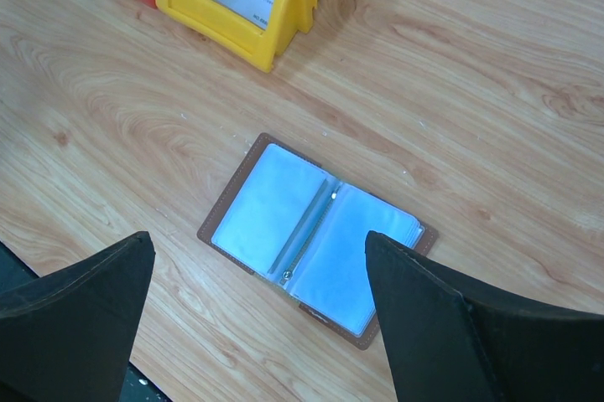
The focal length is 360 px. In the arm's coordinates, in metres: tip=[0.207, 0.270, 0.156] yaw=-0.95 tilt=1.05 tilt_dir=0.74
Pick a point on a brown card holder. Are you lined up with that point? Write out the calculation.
Brown card holder: pixel (266, 138)
Going straight down, the gripper lands at: (288, 250)
Gap right in the picture: about -0.018 m
Gap up in the picture: about 0.092 m
Picture right, in the arm's axes = (cos(yaw), sin(yaw)) = (cos(-0.95), sin(-0.95)) = (0.582, -0.813)
Picture up, in the arm's axes = (-sin(yaw), cos(yaw)) = (0.813, 0.582)
Move = gap right * picture right + gap up * picture up = -0.018 * (0.582, -0.813) + 0.092 * (0.813, 0.582) = (0.064, 0.068) m
Goal = tip + move = (0.207, 0.270) + (0.064, 0.068) = (0.271, 0.338) m
Length of the move = sqrt(0.064^2 + 0.068^2) = 0.093 m
Lined up (within 0.02 m)? 0.093 >= 0.02, so no
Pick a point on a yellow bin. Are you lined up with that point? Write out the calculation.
Yellow bin: pixel (253, 42)
Going straight down, the gripper lands at: (288, 250)
Gap right in the picture: about -0.019 m
Gap up in the picture: about 0.156 m
Picture right, in the arm's axes = (cos(yaw), sin(yaw)) = (cos(-0.95), sin(-0.95)) = (0.582, -0.813)
Picture up, in the arm's axes = (-sin(yaw), cos(yaw)) = (0.813, 0.582)
Move = gap right * picture right + gap up * picture up = -0.019 * (0.582, -0.813) + 0.156 * (0.813, 0.582) = (0.116, 0.106) m
Goal = tip + move = (0.207, 0.270) + (0.116, 0.106) = (0.323, 0.376) m
Length of the move = sqrt(0.116^2 + 0.106^2) = 0.157 m
Lined up (within 0.02 m)? 0.157 >= 0.02, so no
